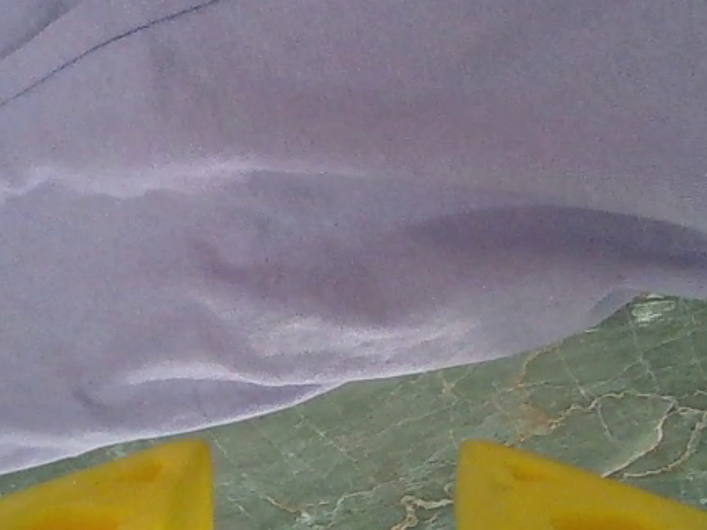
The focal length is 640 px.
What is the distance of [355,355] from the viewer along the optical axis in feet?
0.578

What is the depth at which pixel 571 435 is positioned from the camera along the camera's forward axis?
0.575 ft

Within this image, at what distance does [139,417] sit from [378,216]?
0.328 ft

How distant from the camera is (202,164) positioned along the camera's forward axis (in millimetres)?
164

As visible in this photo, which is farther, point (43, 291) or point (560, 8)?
point (43, 291)

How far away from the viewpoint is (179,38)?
0.497 ft

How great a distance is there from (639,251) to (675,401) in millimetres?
43

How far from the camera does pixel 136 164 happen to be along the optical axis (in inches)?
6.57

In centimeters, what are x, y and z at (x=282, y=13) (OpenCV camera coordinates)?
(-1.7, -5.8, 14.5)

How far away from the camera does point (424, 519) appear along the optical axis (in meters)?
0.196

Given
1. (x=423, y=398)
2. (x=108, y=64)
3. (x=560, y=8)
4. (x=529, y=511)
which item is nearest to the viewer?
(x=529, y=511)

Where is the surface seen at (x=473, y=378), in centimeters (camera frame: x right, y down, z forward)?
(3.2, 3.0, 17.4)

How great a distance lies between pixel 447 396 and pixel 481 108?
3.09 inches

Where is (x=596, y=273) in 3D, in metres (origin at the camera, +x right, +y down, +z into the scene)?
(0.059, 0.002, 0.156)

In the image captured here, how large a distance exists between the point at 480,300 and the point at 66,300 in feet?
0.394

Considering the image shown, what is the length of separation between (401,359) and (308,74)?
0.078 meters

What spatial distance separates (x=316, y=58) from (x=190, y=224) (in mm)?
57

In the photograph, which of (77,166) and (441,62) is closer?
(441,62)

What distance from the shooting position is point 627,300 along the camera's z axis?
15.8 cm

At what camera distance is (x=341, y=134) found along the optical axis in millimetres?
154

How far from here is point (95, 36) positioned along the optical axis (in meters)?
0.155

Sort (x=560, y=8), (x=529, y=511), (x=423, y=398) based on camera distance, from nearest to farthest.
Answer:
(x=529, y=511), (x=560, y=8), (x=423, y=398)

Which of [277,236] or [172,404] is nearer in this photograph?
[277,236]
